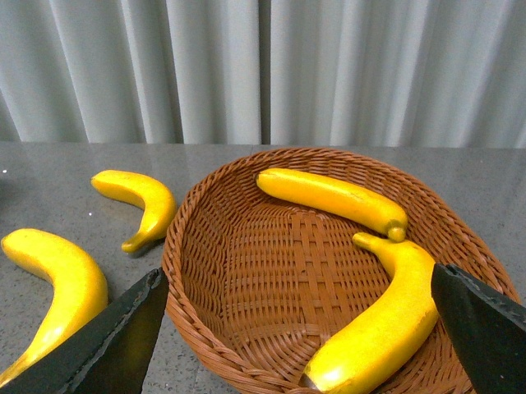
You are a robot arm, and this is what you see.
what's the gap in depth from point (x=509, y=319) to point (x=180, y=64)
A: 28 cm
B: 162 cm
C: 50 cm
D: 90 cm
C
what is distance of the loose bananas near (x=56, y=283) to the camera
A: 26 cm
B: 18 cm
A
Give me the range from the camera to point (x=313, y=375).
A: 56 cm
B: 32 cm
C: 19 cm
D: 96 cm
C
